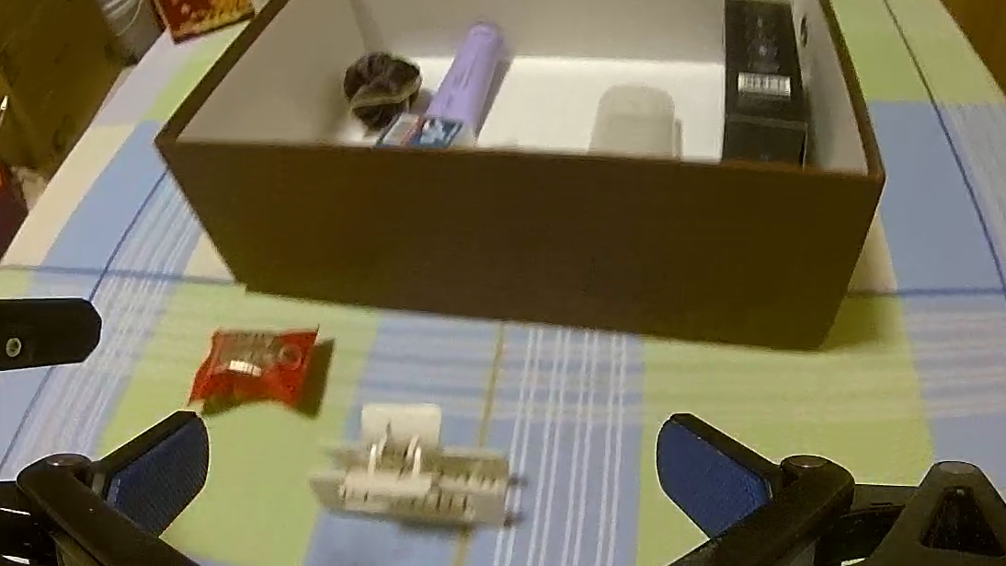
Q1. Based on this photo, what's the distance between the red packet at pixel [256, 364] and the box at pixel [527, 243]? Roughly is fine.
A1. 152 mm

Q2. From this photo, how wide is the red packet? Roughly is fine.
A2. 37 mm

